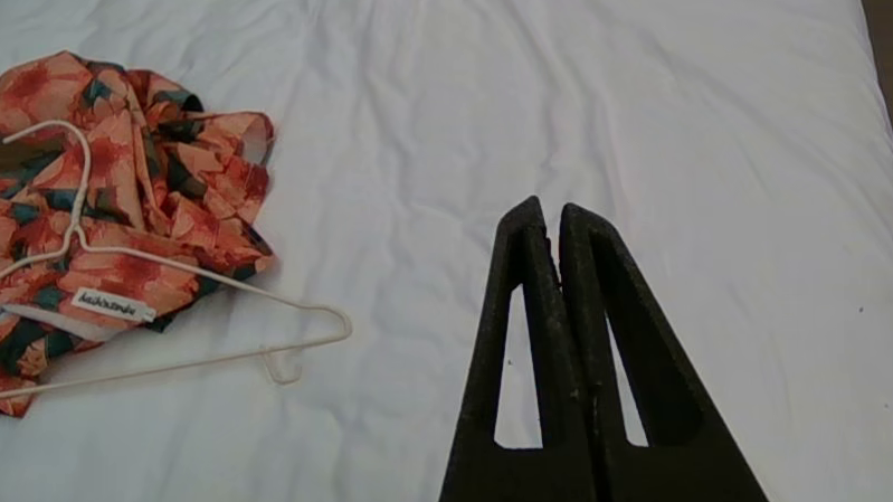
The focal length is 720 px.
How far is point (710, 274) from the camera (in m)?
0.604
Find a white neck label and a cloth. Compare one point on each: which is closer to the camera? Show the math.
White neck label: pixel (98, 302), depth ≈ 55.7 cm
Cloth: pixel (178, 185), depth ≈ 62.4 cm
Depths: 55.7 < 62.4
Closer: white neck label
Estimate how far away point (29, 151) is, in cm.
61.5
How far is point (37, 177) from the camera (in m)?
0.596
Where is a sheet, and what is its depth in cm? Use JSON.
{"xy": [511, 25], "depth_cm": 77.1}
